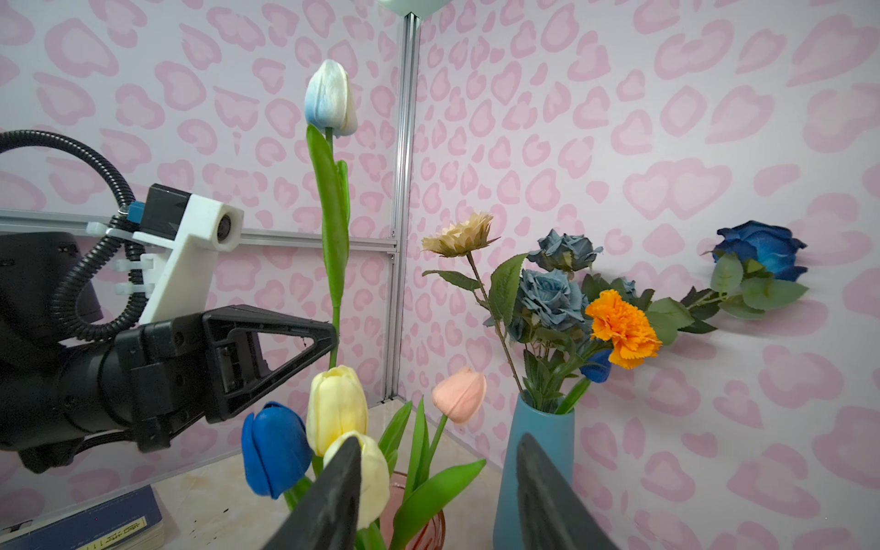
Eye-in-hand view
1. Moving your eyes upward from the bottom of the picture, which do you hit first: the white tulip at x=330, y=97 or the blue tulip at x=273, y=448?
the blue tulip
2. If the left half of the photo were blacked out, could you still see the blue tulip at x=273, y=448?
no
